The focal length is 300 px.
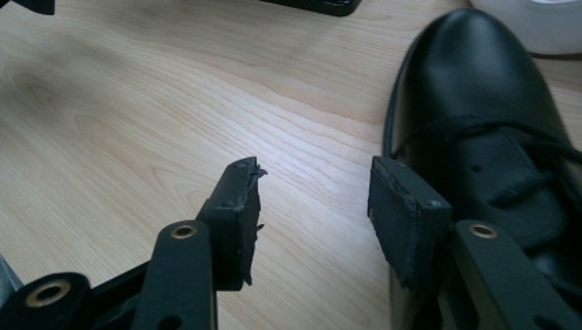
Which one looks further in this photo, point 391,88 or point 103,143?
point 103,143

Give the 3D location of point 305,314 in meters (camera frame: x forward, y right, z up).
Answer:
(0.179, 0.009, -0.090)

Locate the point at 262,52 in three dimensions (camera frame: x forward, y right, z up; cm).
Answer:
(28.5, -2.6, 10.7)

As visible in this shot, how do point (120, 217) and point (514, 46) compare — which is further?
point (120, 217)

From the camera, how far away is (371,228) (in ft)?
0.629

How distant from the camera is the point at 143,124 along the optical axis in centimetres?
27.9

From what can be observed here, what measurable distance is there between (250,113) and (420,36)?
0.462 ft

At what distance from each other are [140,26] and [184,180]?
0.227 m

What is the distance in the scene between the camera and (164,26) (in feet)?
1.115

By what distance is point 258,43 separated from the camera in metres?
0.292

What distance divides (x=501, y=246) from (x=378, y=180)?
0.039 metres

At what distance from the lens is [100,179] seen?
0.858 feet

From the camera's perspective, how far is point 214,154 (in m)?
0.245

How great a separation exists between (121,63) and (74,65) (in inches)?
2.70

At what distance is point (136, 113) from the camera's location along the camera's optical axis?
0.288 m

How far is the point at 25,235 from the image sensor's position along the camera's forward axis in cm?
25.4

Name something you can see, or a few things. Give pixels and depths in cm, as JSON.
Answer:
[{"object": "shoe", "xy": [481, 90], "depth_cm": 13.3}]
